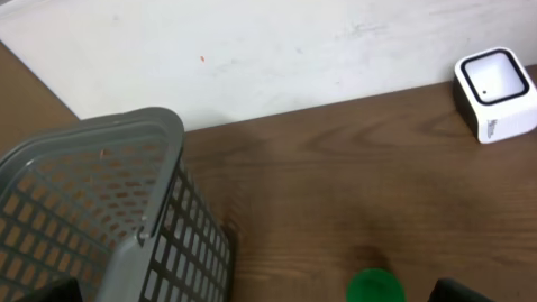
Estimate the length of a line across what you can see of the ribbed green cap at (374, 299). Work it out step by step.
Physical size ≈ 6.2 cm
Edges: (347, 299), (404, 299)
Apparent size = 404 - 347 = 57 px
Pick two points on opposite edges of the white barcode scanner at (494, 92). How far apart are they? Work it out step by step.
Physical size ≈ 13.7 cm
Edges: (481, 52), (510, 137)
Apparent size = sqrt((510 - 481)^2 + (137 - 52)^2) = 90 px
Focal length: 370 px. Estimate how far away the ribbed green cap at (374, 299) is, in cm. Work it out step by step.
Depth = focal length * physical size / apparent size = 370 * 6.2 / 57 = 40.2 cm
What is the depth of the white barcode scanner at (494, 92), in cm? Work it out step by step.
Depth = focal length * physical size / apparent size = 370 * 13.7 / 90 = 56.3 cm
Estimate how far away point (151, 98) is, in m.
0.770
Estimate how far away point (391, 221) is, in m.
0.543
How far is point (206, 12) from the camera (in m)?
0.603
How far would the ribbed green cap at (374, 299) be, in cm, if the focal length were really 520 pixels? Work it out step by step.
Depth = focal length * physical size / apparent size = 520 * 6.2 / 57 = 56.6 cm
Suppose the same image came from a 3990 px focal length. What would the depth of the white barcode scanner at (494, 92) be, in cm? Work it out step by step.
Depth = focal length * physical size / apparent size = 3990 * 13.7 / 90 = 607.4 cm
